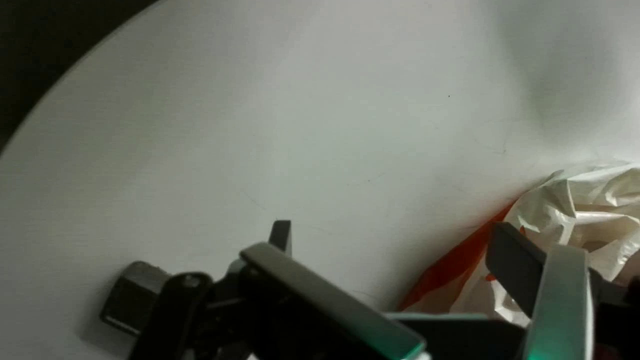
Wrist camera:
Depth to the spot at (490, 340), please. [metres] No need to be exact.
0.09 metres, roughly.

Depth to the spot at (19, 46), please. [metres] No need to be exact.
0.28 metres, roughly.

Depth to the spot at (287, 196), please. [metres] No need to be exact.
0.31 metres, roughly.

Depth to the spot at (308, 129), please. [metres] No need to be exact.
0.29 metres, roughly.

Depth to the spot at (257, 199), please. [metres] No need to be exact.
0.31 metres, roughly.

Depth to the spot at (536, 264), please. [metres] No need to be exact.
0.13 metres, roughly.

